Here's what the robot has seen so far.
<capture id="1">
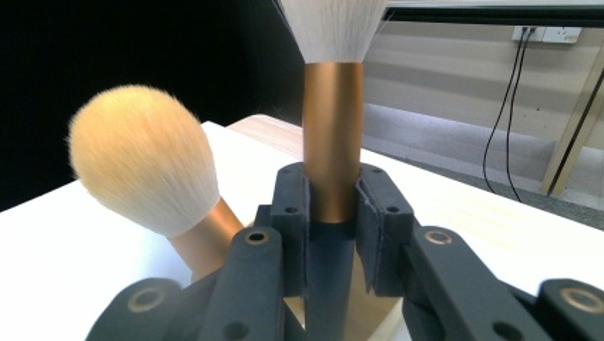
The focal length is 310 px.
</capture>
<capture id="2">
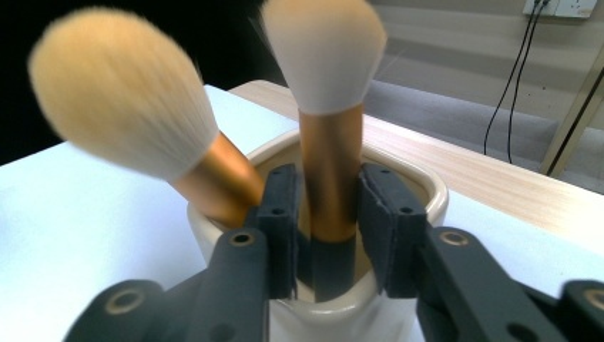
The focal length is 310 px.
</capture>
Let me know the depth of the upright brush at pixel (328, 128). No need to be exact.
~82 mm
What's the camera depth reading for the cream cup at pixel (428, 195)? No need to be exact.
~119 mm
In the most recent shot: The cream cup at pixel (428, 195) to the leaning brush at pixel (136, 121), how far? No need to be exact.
~103 mm
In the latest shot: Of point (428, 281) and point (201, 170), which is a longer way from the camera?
point (201, 170)
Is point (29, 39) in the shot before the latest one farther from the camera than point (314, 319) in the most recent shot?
yep
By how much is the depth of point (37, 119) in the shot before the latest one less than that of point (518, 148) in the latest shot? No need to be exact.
610 mm
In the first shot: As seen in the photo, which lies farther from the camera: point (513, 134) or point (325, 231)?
point (513, 134)
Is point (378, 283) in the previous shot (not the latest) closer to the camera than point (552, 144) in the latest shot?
yep
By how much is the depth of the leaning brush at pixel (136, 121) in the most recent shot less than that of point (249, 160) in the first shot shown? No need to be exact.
319 mm
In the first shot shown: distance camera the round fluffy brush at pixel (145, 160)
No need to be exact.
~94 mm
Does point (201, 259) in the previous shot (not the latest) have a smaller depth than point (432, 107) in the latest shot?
yep
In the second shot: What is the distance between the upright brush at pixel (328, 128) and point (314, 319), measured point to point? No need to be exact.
~47 mm
